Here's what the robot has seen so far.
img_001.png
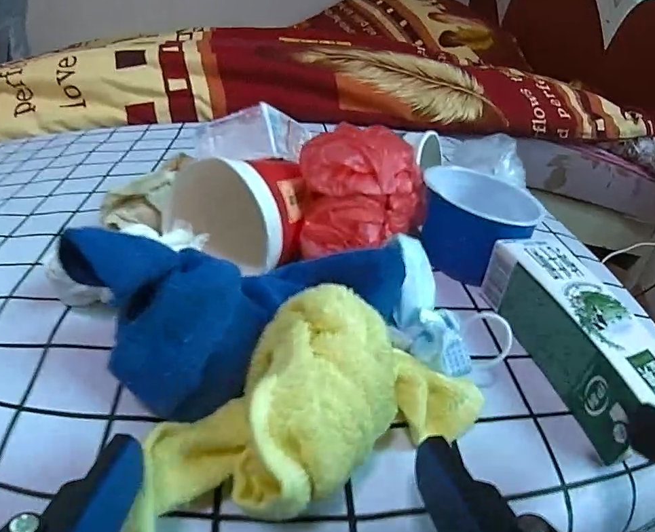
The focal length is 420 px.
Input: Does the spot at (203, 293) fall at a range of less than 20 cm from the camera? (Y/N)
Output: Y
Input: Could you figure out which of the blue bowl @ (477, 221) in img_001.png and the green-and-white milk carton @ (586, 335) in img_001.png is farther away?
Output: The blue bowl
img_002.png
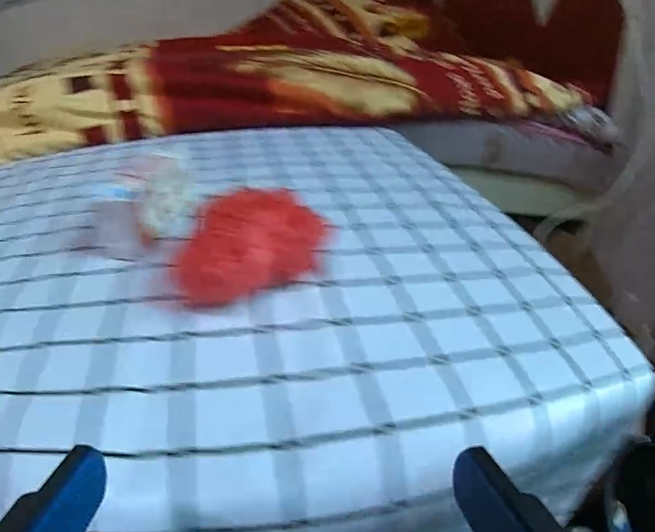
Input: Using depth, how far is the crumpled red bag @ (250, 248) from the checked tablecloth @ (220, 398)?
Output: 8.8 cm
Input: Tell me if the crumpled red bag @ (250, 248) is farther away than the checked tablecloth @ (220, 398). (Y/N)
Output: Y
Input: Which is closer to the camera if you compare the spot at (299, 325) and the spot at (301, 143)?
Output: The spot at (299, 325)
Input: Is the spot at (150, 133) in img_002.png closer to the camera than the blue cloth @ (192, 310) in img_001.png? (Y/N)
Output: N
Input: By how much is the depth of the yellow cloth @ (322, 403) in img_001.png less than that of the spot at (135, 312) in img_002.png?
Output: 12.8 cm
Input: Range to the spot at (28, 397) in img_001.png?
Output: 13.8 cm
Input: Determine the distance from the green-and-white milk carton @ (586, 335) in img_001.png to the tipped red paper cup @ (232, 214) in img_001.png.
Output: 17.3 cm
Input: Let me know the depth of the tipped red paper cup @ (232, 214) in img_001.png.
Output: 18.9 cm
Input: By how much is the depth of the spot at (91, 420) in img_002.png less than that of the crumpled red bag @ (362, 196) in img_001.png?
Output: 4.7 cm
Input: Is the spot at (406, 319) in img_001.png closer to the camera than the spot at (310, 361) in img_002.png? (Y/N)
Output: Y
